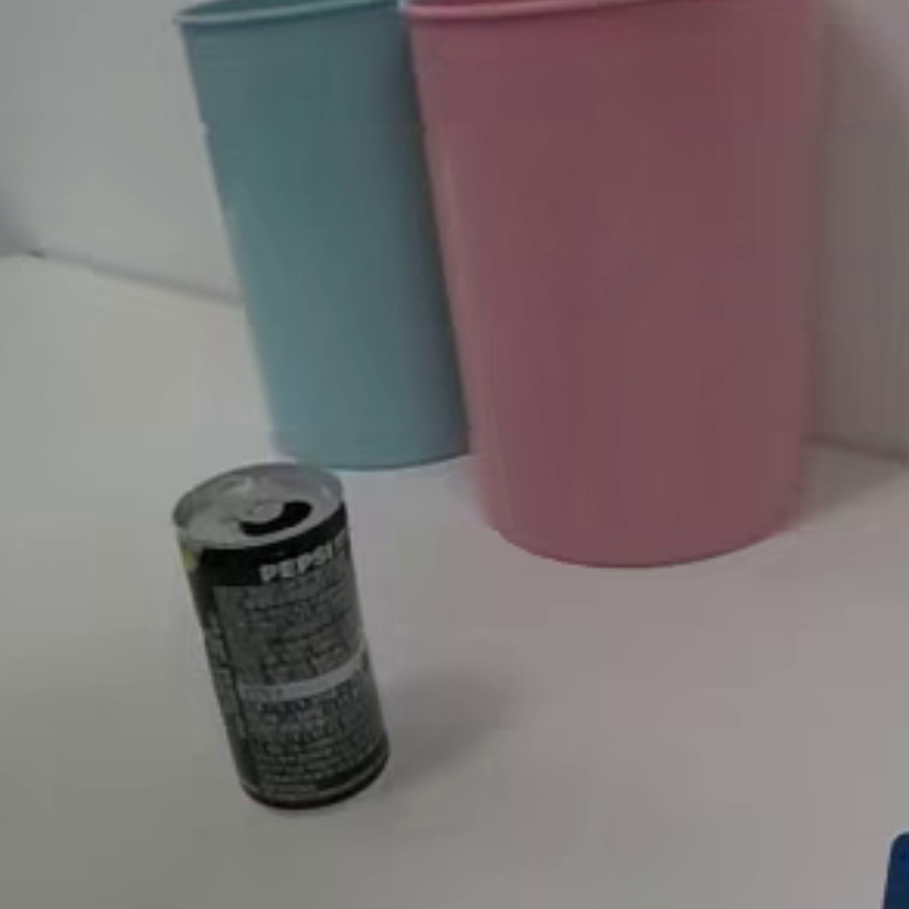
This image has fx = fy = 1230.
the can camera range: 366 mm
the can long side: 113 mm
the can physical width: 49 mm
